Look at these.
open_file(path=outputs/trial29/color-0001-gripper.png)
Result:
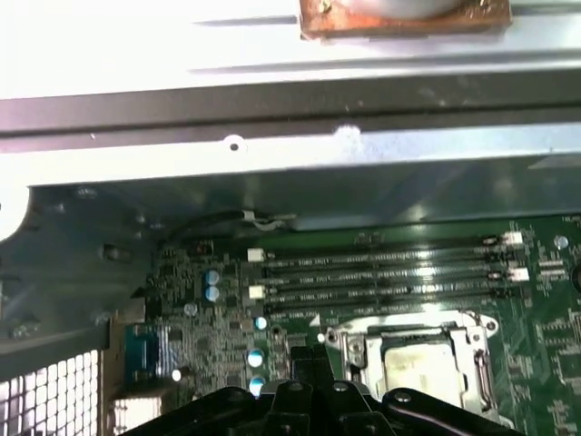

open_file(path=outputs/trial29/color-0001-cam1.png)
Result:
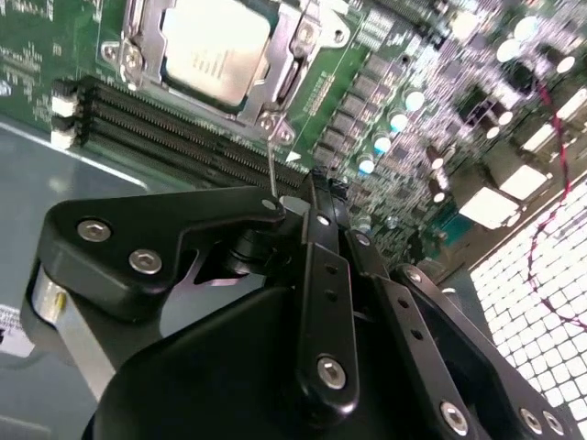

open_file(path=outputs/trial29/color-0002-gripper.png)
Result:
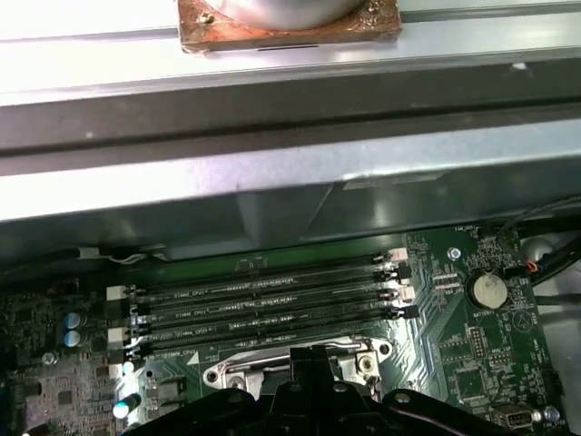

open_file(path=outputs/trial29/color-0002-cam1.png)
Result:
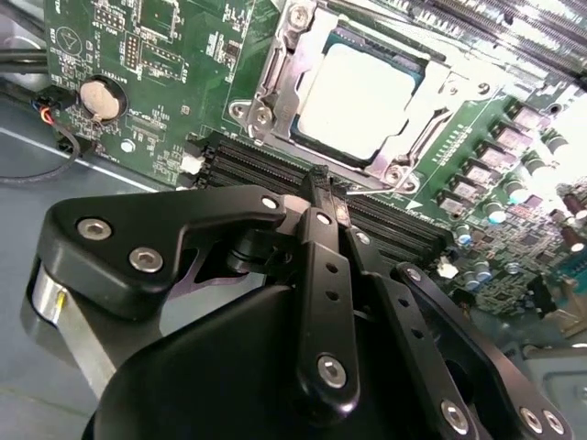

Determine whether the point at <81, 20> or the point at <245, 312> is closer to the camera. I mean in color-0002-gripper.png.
The nearer to the camera, of the point at <81, 20> and the point at <245, 312>, is the point at <245, 312>.
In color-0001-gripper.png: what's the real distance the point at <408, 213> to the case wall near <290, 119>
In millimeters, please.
Straight-line distance, the point at <408, 213> to the case wall near <290, 119>: 136 millimetres.
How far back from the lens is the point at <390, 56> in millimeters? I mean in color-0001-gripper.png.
Seen from the camera, the point at <390, 56> lies at a depth of 261 millimetres.
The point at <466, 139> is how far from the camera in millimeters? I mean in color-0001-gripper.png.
The point at <466, 139> has a depth from the camera of 73 millimetres.
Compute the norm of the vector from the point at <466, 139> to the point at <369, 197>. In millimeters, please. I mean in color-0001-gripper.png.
The point at <369, 197> lies at a distance from the point at <466, 139> of about 84 millimetres.
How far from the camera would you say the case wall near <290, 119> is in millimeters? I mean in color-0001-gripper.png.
The camera is separated from the case wall near <290, 119> by 74 millimetres.
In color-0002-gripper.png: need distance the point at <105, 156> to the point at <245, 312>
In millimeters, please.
A straight line from the point at <105, 156> to the point at <245, 312> would be 151 millimetres long.
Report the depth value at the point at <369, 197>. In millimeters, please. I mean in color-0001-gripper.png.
The image puts the point at <369, 197> at a depth of 157 millimetres.
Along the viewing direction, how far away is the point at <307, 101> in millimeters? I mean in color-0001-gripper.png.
Seen from the camera, the point at <307, 101> lies at a depth of 73 millimetres.
